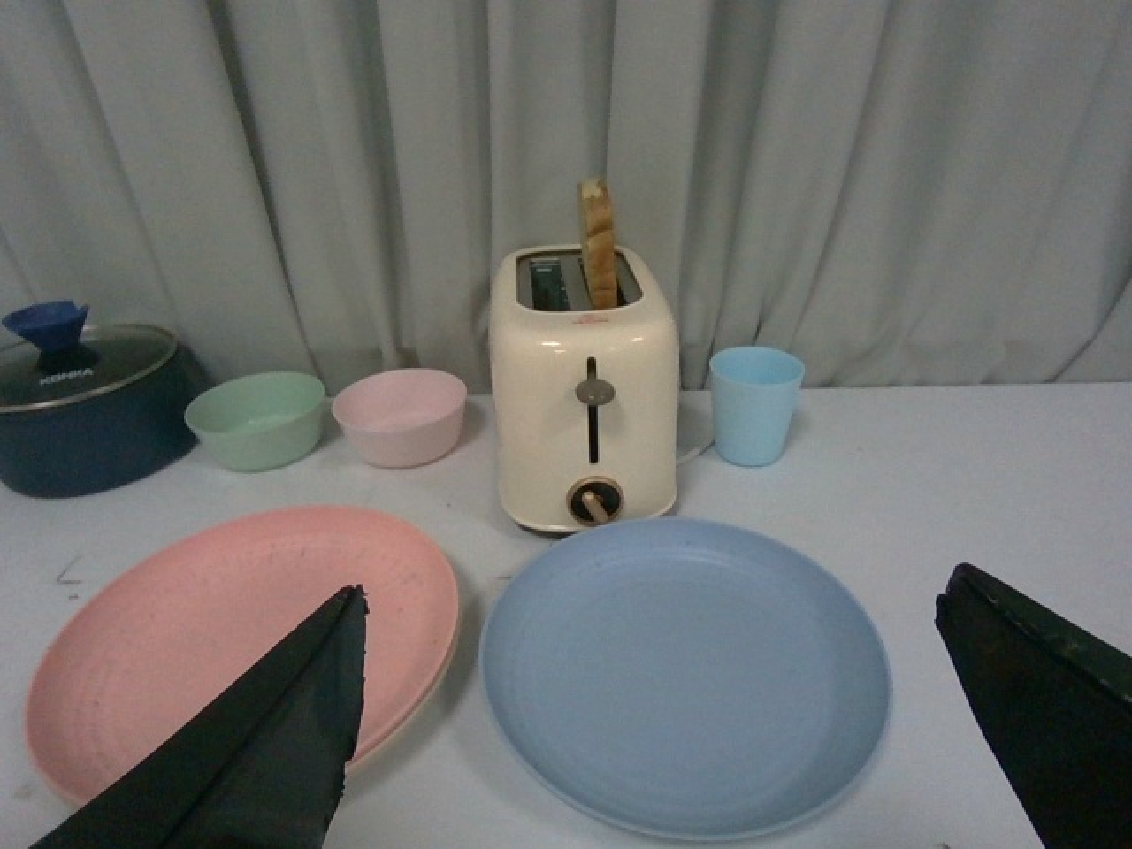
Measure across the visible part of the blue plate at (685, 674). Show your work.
Actual size ≈ 21.8 cm
Edge pixels: (507, 589), (863, 767)
Size in the image = √((863 - 507)² + (767 - 589)²) = 398 px
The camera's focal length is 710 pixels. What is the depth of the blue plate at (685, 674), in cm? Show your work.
Distance from the camera = focal length × actual size / size in the image = 710 × 21.8 / 398 = 38.9 cm
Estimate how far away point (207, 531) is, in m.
0.487
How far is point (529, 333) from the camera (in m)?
0.459
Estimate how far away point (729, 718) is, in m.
0.381
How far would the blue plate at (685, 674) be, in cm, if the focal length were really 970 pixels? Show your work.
Distance from the camera = focal length × actual size / size in the image = 970 × 21.8 / 398 = 53.1 cm
